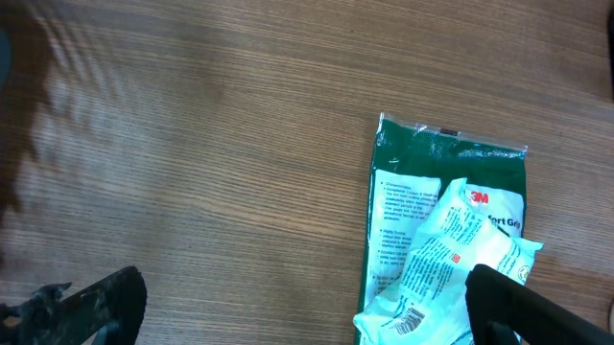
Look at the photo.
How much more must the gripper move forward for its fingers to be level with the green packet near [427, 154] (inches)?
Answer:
About 6.3 in
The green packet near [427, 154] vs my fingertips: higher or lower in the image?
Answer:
Higher
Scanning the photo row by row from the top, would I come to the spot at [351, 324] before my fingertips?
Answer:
No
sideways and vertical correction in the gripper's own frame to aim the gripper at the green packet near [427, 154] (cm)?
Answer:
Right 9.6 cm, down 2.4 cm
